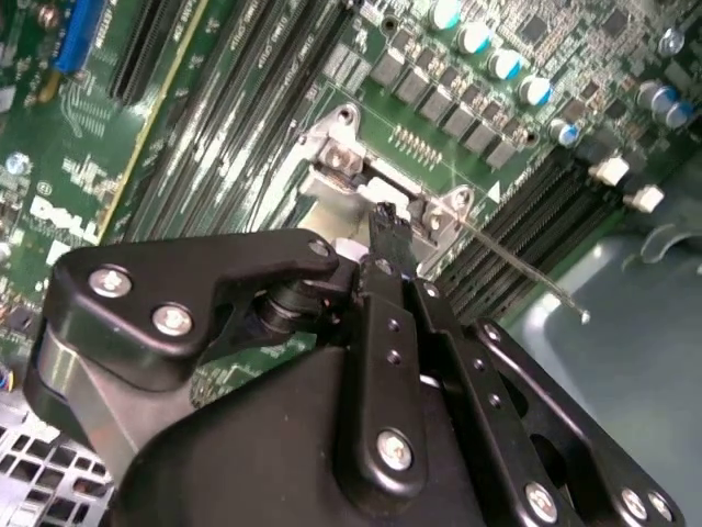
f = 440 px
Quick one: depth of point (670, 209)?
16.6 cm

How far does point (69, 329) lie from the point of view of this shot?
6.6 cm

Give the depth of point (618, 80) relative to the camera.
15.1 cm

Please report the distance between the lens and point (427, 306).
11.7 cm

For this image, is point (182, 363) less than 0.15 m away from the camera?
yes

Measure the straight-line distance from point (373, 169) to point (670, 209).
11.7 cm

